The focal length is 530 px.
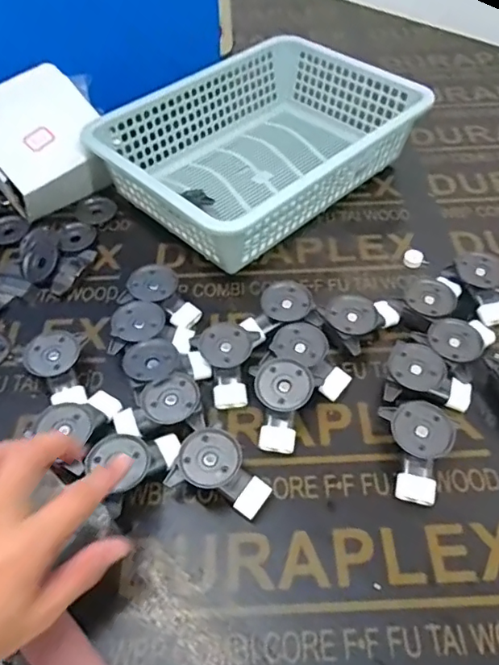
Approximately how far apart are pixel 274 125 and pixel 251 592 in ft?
1.819

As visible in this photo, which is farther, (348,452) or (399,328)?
(399,328)

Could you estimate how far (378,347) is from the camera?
1.496 ft

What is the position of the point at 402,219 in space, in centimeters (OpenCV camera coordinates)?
(16.1, -11.9, 55.4)

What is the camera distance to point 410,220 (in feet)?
1.813

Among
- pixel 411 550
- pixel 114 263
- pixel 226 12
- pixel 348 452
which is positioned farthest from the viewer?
pixel 226 12

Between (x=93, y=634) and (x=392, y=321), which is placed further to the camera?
(x=392, y=321)

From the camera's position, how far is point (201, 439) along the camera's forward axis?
373 millimetres

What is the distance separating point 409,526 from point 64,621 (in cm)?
23.0

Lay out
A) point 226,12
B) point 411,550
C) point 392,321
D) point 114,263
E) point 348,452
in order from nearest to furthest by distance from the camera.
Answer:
1. point 411,550
2. point 348,452
3. point 392,321
4. point 114,263
5. point 226,12

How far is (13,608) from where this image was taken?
0.903 ft

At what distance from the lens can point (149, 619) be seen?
0.327 metres

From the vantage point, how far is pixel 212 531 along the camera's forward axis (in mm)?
361

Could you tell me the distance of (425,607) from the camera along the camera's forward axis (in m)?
0.327

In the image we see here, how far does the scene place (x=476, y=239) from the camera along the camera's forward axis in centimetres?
52.9

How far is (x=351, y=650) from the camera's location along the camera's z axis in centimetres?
31.4

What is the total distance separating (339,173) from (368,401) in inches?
9.19

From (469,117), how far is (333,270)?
331 mm

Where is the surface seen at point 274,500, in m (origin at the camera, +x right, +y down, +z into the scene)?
(0.018, 0.119, 0.373)

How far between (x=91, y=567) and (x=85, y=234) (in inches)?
13.64

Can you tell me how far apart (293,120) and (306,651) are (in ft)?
1.957

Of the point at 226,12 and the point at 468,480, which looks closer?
the point at 468,480

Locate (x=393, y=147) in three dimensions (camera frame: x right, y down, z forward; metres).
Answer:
(0.156, -0.200, 0.569)
